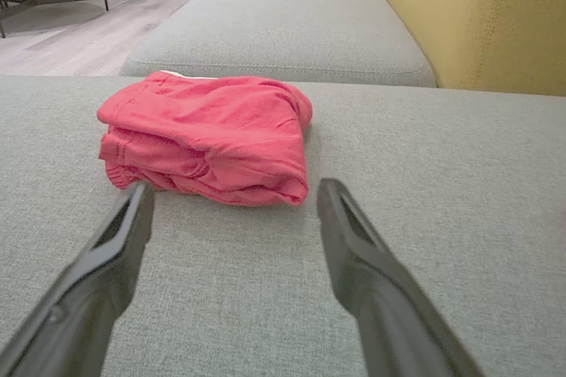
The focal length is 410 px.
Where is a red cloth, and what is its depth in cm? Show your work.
Pixel: (204, 134)
Edge pixels: (106, 133), (302, 144)
Span in pixels = sqrt((302 - 106)^2 + (144 - 133)^2) = 196 px
Real span ≈ 13.8 cm
Distance = focal length * real span / span in pixels = 410 * 13.8 / 196 = 28.9 cm
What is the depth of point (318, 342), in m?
0.209
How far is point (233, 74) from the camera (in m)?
0.697
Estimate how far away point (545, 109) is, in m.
0.426
